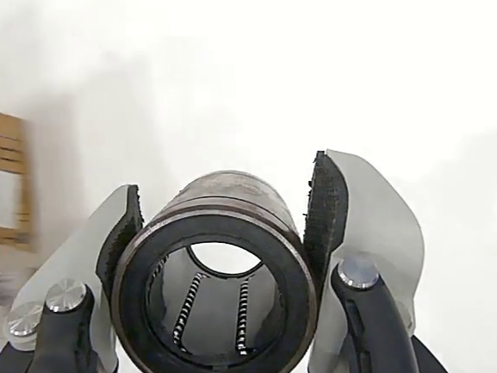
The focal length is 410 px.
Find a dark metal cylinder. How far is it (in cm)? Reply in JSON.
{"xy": [202, 331], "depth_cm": 10.6}
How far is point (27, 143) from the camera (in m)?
0.38
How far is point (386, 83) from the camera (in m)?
0.25
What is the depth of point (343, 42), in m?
0.27
